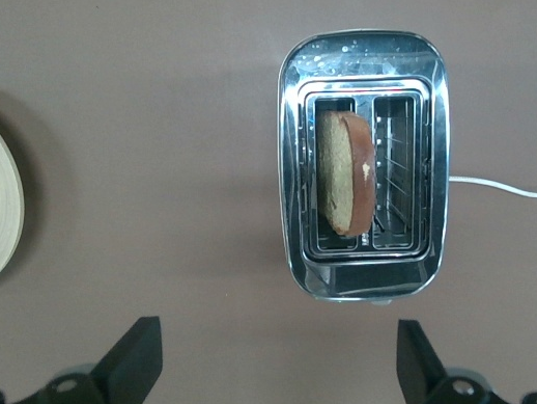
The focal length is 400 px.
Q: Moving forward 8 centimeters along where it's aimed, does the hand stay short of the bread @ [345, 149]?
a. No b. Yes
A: b. Yes
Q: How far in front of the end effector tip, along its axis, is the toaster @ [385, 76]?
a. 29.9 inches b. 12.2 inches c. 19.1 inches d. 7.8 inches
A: d. 7.8 inches
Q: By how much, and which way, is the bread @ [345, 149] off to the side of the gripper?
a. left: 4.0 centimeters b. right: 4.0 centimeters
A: b. right: 4.0 centimeters
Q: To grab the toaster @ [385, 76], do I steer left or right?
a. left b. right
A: b. right
